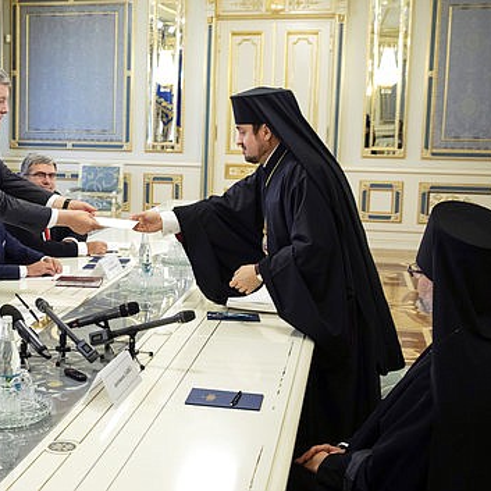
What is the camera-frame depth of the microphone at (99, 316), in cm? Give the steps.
Edges: (69, 327), (139, 305)
Actual size across the line of sight ≈ 21.3 cm
Apparent size = √((139 - 69)² + (327 - 305)²) = 73 px
Focal length ≈ 860 px
Depth = focal length × actual size / apparent size = 860 × 21.3 / 73 = 250.9 cm
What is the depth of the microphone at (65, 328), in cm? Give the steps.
Edges: (36, 300), (96, 360)
Actual size across the line of sight ≈ 23.8 cm
Apparent size = √((96 - 36)² + (360 - 300)²) = 85 px
Depth = focal length × actual size / apparent size = 860 × 23.8 / 85 = 240.8 cm
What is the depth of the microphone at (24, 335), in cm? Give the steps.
Edges: (1, 305), (50, 358)
Actual size across the line of sight ≈ 20.0 cm
Apparent size = √((50 - 1)² + (358 - 305)²) = 72 px
Depth = focal length × actual size / apparent size = 860 × 20.0 / 72 = 238.9 cm
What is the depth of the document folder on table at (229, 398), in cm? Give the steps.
Edges: (187, 396), (262, 402)
Actual size across the line of sight ≈ 18.7 cm
Apparent size = √((262 - 187)² + (402 - 396)²) = 75 px
Depth = focal length × actual size / apparent size = 860 × 18.7 / 75 = 214.4 cm
